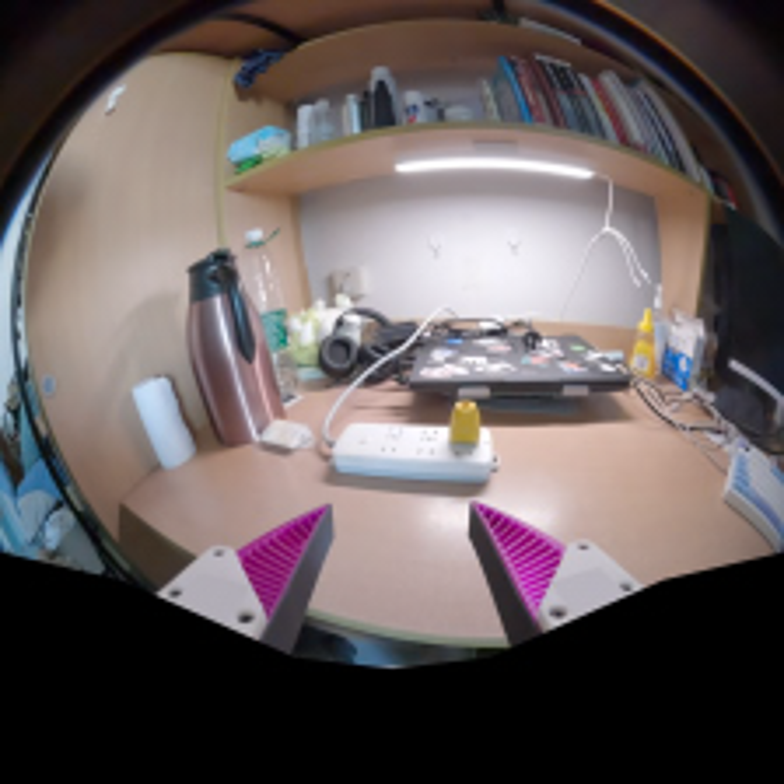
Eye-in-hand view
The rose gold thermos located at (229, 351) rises 261 millimeters from the table.
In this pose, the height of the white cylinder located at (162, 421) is 125 millimeters.
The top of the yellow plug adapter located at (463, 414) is 76 millimeters above the table.
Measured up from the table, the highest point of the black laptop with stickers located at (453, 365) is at 63 millimeters.
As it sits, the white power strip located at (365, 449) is 29 millimeters tall.
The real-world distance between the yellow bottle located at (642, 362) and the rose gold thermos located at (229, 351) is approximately 730 millimeters.
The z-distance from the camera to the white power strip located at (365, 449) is 339 millimeters.
